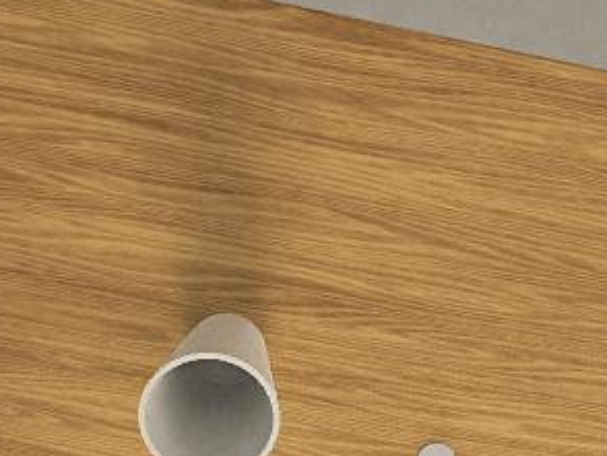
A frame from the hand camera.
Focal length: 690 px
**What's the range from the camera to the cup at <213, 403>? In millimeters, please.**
It's 389mm away.

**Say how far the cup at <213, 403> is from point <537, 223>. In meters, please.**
Close to 0.214m.

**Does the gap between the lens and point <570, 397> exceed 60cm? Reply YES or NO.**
NO

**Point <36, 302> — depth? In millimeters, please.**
Around 401mm.

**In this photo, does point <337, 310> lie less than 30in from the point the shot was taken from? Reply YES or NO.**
YES

